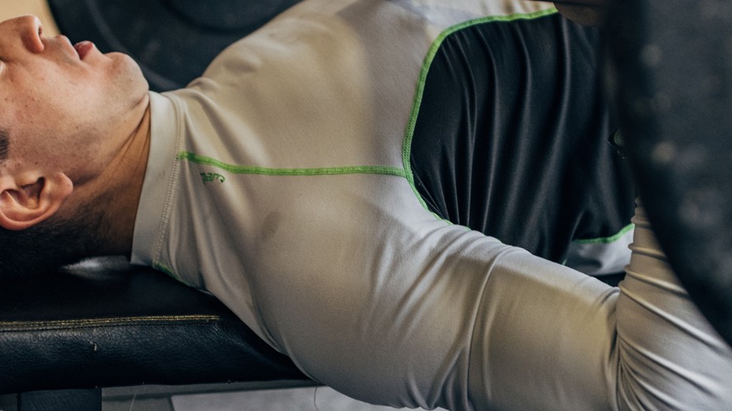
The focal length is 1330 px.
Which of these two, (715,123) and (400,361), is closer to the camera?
(715,123)

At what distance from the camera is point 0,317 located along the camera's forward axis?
1.01 meters

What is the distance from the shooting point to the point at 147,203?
3.80 feet

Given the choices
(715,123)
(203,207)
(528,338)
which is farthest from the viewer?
(203,207)

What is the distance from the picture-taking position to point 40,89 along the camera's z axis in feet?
3.68

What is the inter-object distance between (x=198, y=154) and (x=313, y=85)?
11 cm

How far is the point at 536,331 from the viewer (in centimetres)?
91

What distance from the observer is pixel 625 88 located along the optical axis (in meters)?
0.52

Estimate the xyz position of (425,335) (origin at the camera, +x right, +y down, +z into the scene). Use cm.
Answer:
(4, 9, 96)

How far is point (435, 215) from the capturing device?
1.03m

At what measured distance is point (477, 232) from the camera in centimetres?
103

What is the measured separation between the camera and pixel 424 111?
1.11 meters

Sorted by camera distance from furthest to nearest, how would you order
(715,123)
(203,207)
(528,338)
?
(203,207) → (528,338) → (715,123)

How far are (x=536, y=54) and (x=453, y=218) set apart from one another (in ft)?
0.64

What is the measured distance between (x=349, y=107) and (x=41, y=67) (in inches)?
10.5

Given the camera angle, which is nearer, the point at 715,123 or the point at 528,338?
the point at 715,123

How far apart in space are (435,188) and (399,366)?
0.60ft

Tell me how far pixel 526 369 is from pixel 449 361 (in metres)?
0.07

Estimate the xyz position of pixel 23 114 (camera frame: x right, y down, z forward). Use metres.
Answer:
(-0.28, -0.08, 1.11)

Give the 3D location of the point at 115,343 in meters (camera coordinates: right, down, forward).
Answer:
(-0.19, 0.10, 1.02)

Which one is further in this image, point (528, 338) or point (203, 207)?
point (203, 207)

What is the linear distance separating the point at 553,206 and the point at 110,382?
1.44 feet

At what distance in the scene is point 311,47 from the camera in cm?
119
